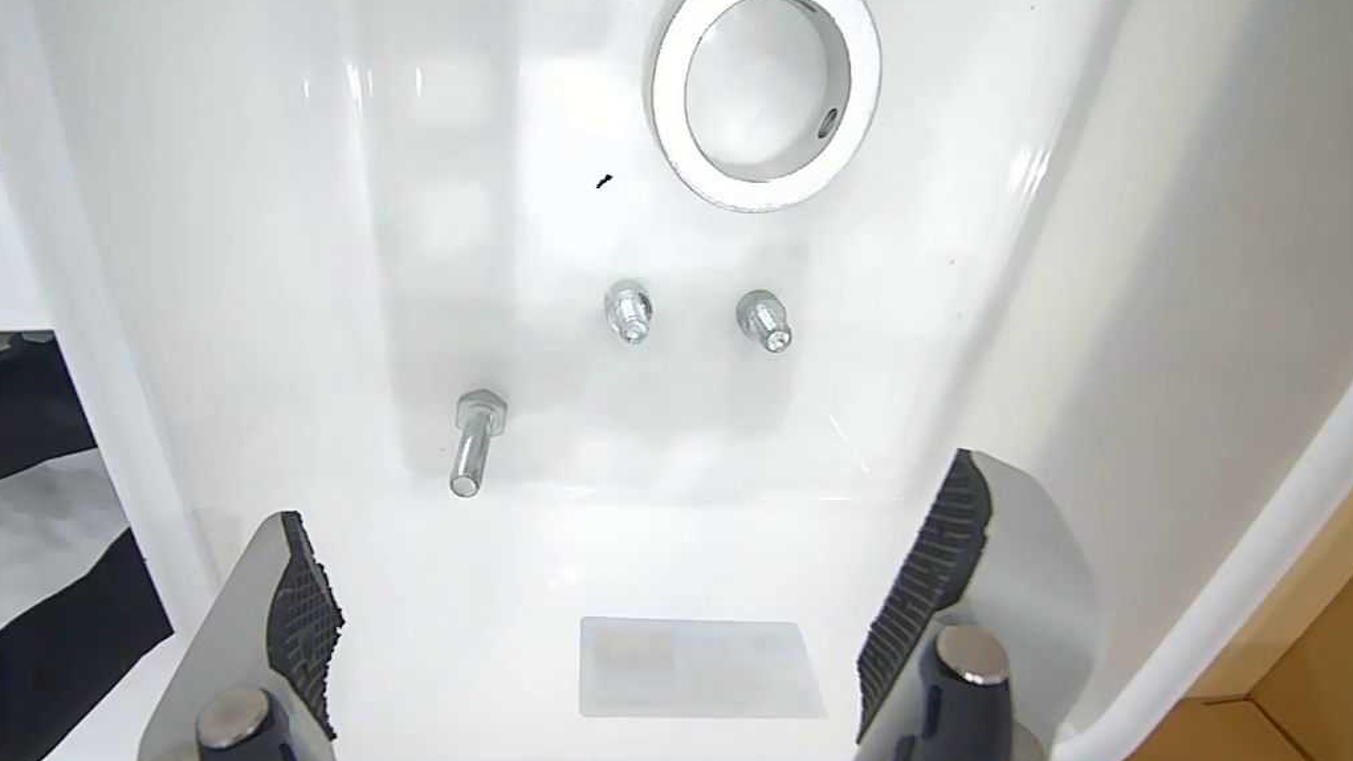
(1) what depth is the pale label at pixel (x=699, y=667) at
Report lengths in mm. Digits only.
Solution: 163
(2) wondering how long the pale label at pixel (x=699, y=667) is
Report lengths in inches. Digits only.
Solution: 2.4
